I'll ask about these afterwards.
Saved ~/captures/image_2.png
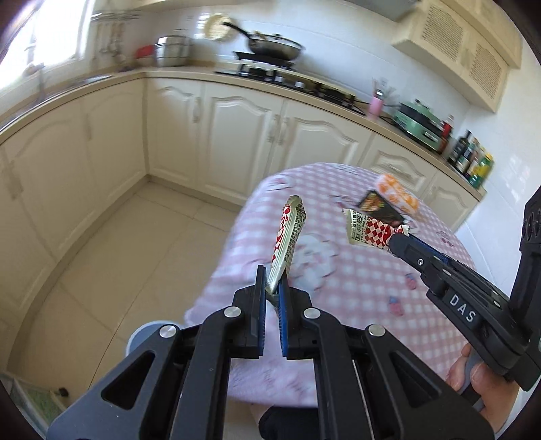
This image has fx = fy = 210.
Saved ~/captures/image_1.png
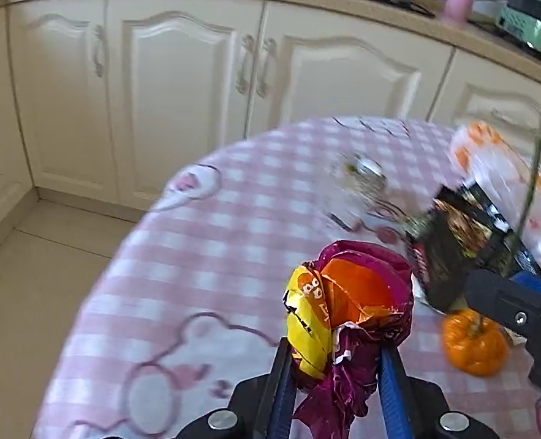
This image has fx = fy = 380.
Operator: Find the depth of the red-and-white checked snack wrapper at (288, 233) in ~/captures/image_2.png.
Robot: 4.7 in
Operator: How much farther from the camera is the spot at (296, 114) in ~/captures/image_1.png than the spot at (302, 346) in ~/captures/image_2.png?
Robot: 31.8 in
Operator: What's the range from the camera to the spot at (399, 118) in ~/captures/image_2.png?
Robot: 37.5 in
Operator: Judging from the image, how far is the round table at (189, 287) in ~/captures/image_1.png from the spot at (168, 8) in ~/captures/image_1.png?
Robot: 31.5 in
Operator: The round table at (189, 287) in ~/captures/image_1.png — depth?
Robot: 7.6 in
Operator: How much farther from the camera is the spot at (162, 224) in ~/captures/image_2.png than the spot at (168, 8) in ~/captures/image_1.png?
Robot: 13.5 in
